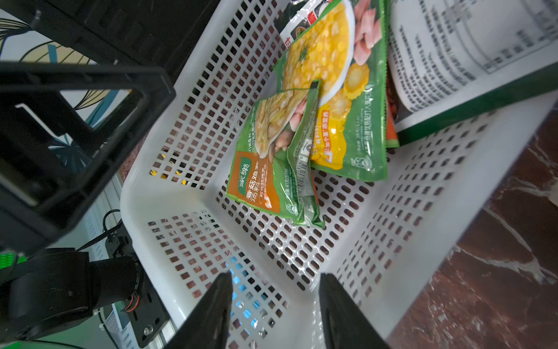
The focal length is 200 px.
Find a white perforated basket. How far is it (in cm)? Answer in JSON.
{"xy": [398, 222], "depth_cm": 14.2}
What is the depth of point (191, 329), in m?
0.06
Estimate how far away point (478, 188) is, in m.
0.10
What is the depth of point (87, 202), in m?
0.09
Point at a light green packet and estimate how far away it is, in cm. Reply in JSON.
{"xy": [270, 177], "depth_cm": 18.6}
